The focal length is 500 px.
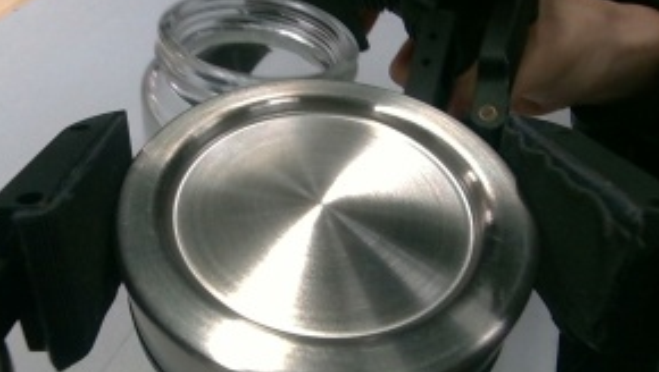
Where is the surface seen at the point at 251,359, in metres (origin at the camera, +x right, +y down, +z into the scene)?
(-0.011, 0.024, 0.068)

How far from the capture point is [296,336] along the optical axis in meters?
0.072

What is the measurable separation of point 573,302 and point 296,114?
64mm

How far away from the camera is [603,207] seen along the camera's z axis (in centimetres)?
7.9

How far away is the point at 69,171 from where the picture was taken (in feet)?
0.256

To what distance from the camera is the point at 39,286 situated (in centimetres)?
7.0

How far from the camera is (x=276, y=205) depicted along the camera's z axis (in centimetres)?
9.0

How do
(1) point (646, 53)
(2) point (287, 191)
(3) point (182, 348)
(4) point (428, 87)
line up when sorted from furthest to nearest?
(1) point (646, 53), (4) point (428, 87), (2) point (287, 191), (3) point (182, 348)

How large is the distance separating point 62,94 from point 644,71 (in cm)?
36.9

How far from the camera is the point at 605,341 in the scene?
0.079 m

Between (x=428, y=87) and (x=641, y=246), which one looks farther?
(x=428, y=87)

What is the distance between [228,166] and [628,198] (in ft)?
0.219

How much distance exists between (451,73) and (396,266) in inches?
4.03

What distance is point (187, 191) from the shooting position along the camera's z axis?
0.091 metres

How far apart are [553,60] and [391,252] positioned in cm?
15.1

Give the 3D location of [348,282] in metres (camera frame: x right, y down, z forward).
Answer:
(0.003, 0.016, 0.080)

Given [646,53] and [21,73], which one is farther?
[21,73]

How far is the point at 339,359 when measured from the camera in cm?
7.0

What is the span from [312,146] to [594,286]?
0.179 ft

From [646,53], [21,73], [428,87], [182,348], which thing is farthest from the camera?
[21,73]

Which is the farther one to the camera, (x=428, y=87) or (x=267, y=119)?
(x=428, y=87)

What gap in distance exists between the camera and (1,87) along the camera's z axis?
36.2cm

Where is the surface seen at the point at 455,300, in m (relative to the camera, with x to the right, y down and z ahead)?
(0.019, 0.018, 0.079)
